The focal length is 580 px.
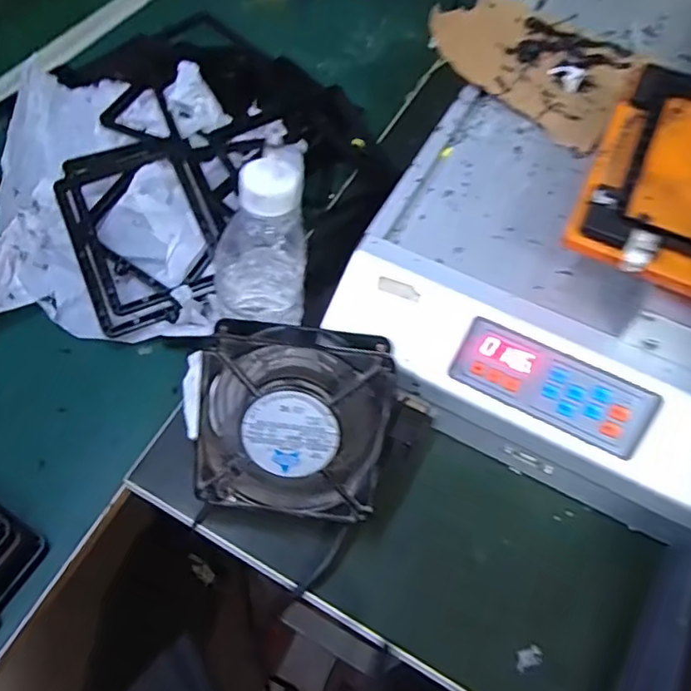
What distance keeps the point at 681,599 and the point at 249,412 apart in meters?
0.287

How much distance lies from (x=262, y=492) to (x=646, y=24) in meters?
0.568

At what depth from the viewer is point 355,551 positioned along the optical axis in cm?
40.2

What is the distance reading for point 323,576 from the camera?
38.8 cm

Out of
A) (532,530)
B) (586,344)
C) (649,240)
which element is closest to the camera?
(649,240)

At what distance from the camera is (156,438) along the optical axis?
42.5 cm

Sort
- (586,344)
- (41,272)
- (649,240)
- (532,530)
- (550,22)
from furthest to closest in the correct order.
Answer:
(550,22)
(41,272)
(532,530)
(586,344)
(649,240)

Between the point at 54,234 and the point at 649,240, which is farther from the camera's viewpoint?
the point at 54,234

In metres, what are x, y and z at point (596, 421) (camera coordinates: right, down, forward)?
(0.148, 0.045, 0.369)

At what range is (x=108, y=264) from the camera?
481 mm

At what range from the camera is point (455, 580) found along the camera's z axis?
16.09 inches

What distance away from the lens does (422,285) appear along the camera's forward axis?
15.16 inches

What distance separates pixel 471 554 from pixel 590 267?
21.2 cm

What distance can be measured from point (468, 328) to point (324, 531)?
173 millimetres

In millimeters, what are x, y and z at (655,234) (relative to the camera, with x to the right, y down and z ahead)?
(168, -62, 340)

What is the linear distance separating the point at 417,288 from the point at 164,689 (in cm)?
46.6

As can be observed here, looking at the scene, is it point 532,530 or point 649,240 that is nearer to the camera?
point 649,240

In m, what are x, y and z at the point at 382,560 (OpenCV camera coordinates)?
(0.023, 0.147, 0.405)

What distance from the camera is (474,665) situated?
0.388m

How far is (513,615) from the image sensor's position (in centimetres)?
40.2

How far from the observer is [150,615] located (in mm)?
558

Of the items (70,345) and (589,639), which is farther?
(70,345)

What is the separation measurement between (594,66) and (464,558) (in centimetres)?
41.8
